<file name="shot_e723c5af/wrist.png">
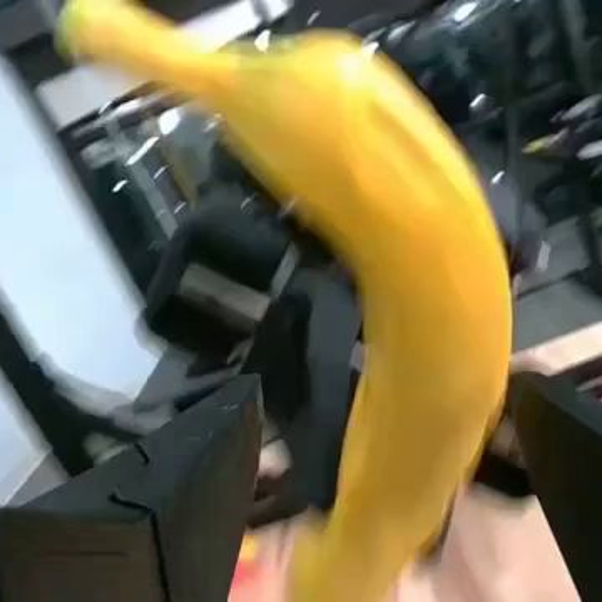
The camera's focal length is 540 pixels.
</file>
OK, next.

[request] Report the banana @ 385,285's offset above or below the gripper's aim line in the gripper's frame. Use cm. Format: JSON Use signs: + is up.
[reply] {"up_cm": 2.2}
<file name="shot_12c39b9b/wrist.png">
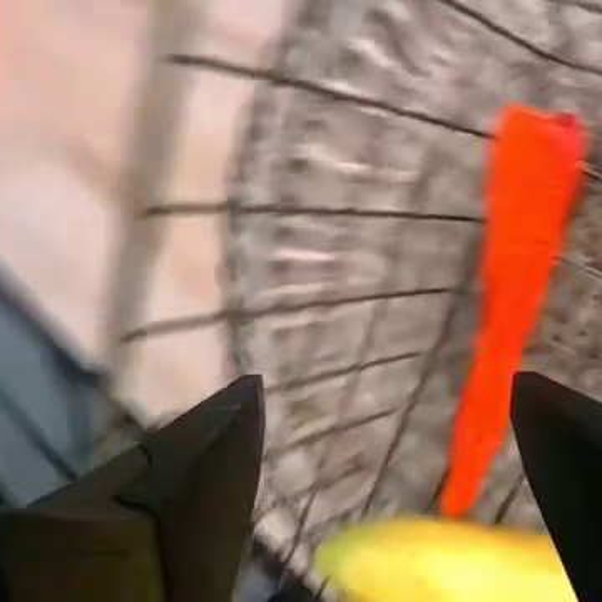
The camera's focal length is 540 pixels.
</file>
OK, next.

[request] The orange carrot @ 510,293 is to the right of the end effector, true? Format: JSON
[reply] {"estimate": true}
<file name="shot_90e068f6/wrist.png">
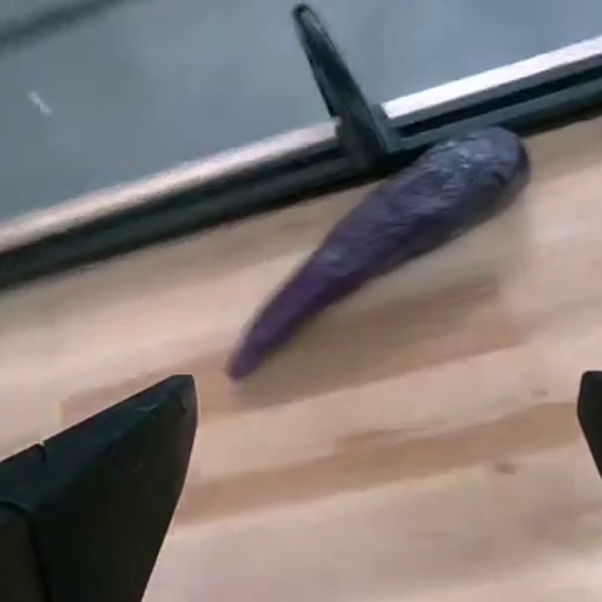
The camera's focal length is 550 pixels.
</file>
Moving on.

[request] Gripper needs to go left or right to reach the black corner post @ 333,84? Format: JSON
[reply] {"estimate": "left"}
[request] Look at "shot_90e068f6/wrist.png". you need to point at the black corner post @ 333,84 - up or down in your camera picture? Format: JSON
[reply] {"estimate": "up"}
